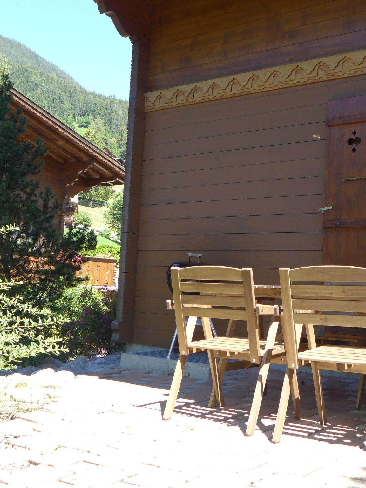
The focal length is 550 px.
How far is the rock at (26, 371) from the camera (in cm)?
495.3
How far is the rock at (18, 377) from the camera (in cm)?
381.6
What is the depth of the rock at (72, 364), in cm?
539.1
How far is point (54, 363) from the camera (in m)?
5.551
